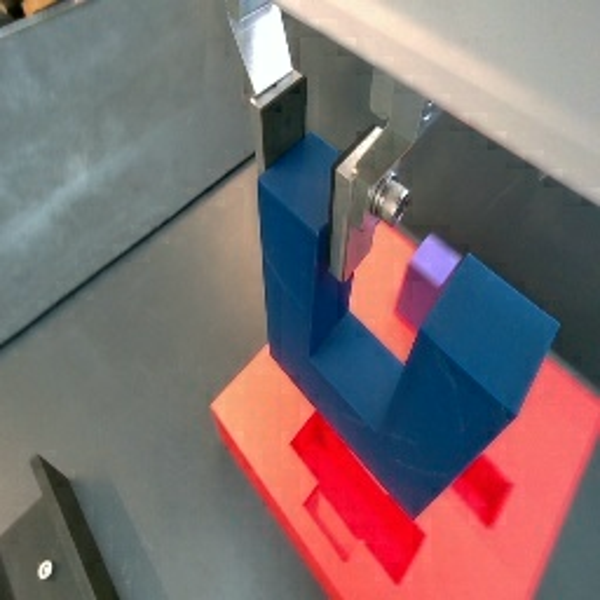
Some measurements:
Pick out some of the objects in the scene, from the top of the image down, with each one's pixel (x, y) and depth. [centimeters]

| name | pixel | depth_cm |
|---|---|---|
| purple block | [434, 261] | 29.7 |
| red board with slots | [493, 533] | 25.5 |
| black metal bracket | [50, 551] | 29.5 |

